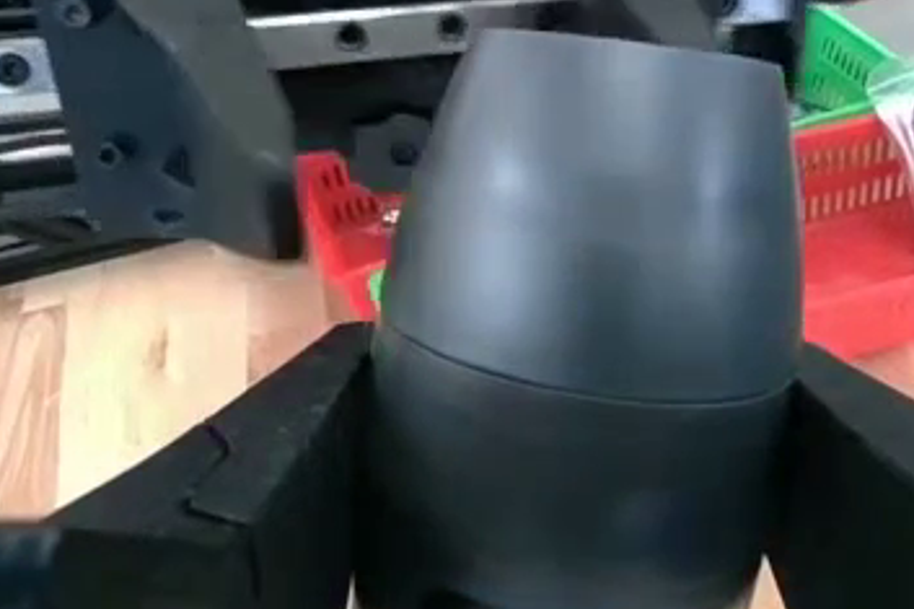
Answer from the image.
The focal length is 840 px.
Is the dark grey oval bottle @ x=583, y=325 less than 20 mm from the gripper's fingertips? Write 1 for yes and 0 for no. 0
